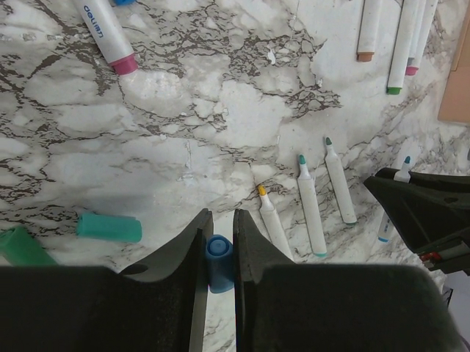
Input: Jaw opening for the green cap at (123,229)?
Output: 12 millimeters
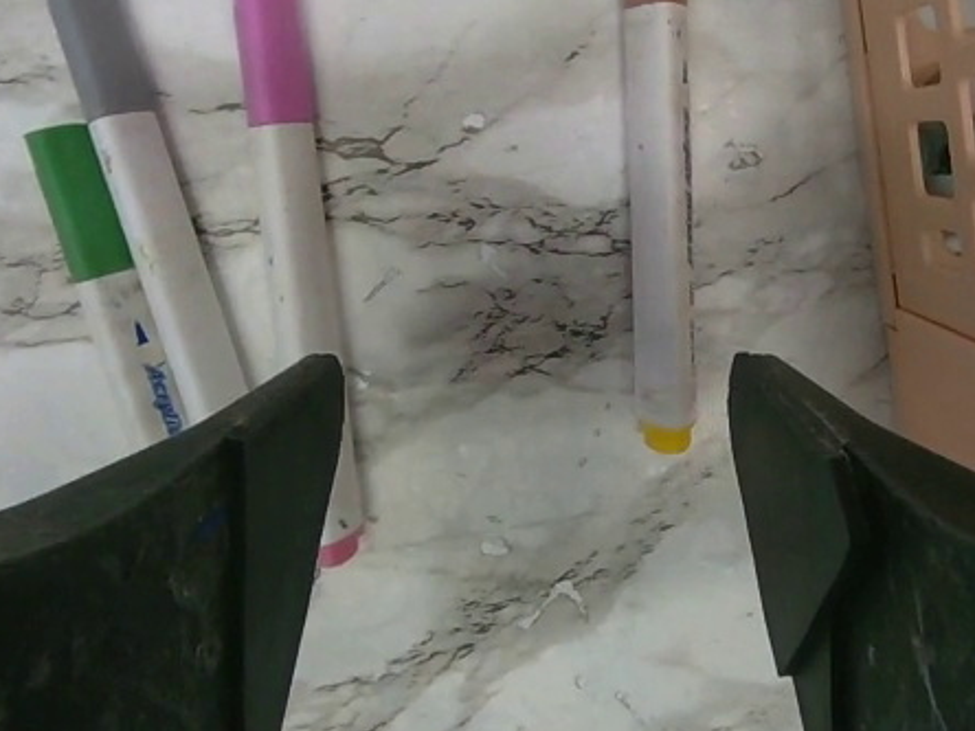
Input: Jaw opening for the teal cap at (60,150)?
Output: 12 millimeters
